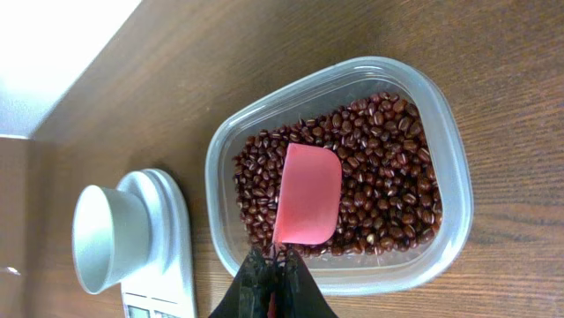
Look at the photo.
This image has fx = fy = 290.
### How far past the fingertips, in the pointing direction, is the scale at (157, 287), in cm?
17.6

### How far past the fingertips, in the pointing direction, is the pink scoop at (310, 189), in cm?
2.1

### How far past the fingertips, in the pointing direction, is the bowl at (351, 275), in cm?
3.6

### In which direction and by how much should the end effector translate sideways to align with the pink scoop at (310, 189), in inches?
right 0.5

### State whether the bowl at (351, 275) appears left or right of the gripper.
right

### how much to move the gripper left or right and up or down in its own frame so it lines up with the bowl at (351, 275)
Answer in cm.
right 3.6, then down 4.3

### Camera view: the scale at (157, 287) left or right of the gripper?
left

